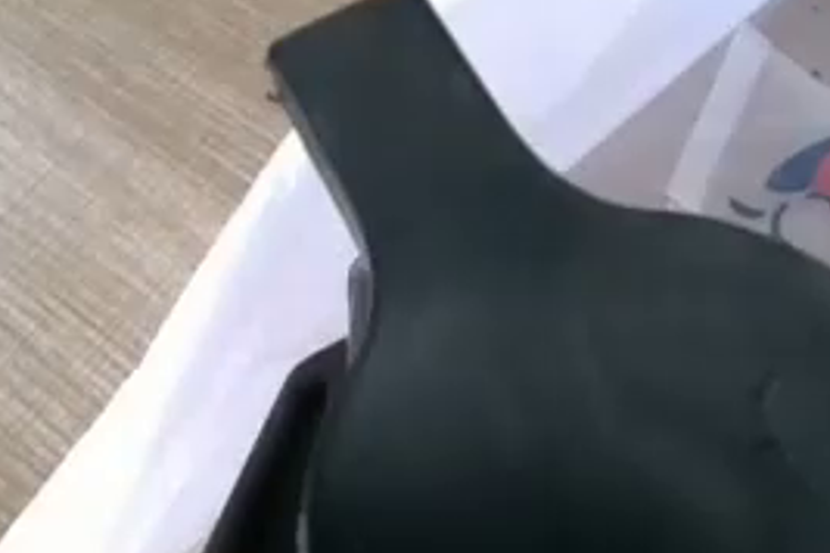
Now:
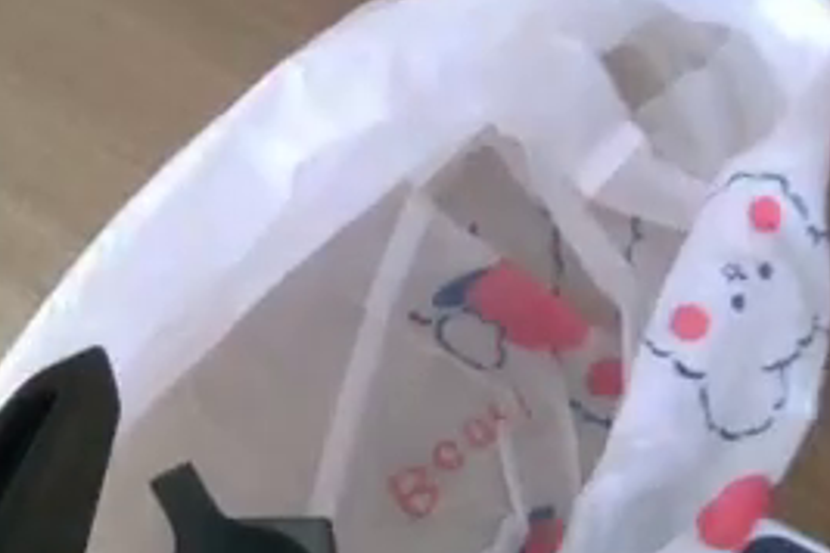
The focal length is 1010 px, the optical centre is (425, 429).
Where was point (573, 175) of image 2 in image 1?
out of view
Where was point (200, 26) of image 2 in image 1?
out of view
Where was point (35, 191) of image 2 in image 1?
[209, 47]
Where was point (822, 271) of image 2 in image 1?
out of view
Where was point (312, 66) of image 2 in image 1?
out of view
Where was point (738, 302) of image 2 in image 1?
out of view
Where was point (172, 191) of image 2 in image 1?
out of view
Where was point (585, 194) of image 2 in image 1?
out of view
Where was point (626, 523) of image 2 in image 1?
out of view
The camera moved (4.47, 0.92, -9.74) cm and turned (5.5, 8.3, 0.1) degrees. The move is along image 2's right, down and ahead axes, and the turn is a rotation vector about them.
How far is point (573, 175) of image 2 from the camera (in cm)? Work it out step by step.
In image 1: out of view, so can't triangulate
Depth by eye ≈ 36.0 cm
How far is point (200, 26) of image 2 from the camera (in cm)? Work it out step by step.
In image 1: out of view, so can't triangulate
Depth by eye ≈ 42.4 cm
